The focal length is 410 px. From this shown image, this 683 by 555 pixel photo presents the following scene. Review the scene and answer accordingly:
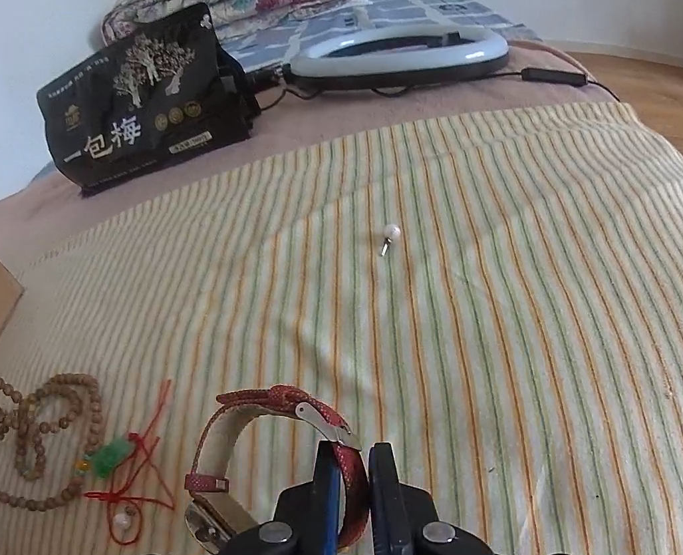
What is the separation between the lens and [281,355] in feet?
0.61

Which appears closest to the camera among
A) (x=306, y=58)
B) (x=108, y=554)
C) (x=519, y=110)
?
(x=108, y=554)

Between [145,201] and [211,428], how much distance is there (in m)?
0.29

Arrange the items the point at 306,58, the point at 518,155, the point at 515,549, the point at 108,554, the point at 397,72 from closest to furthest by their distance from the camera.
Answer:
the point at 515,549 → the point at 108,554 → the point at 518,155 → the point at 397,72 → the point at 306,58

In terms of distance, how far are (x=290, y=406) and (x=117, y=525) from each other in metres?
0.12

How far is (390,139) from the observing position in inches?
11.66

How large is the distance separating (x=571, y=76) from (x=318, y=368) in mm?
387

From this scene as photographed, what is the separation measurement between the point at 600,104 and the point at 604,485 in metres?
0.31

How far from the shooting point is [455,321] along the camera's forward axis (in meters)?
0.18

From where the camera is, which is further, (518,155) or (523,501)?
(518,155)

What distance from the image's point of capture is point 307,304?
203 mm

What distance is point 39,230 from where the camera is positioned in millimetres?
414

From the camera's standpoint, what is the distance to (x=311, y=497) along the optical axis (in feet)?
0.28

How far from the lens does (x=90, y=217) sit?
373mm

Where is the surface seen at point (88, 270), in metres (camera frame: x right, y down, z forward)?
(-0.207, -0.014, 0.292)

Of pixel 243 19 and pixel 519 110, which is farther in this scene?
pixel 243 19

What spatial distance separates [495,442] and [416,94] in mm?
326

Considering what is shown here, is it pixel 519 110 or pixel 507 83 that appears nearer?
pixel 519 110

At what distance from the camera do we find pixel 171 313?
0.23 metres

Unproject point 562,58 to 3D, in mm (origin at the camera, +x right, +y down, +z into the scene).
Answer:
(272, -291, 413)

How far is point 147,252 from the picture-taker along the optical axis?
0.918 ft

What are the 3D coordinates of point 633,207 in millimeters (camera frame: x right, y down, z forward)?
(171, -49, 196)

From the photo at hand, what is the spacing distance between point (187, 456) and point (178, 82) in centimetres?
33.6
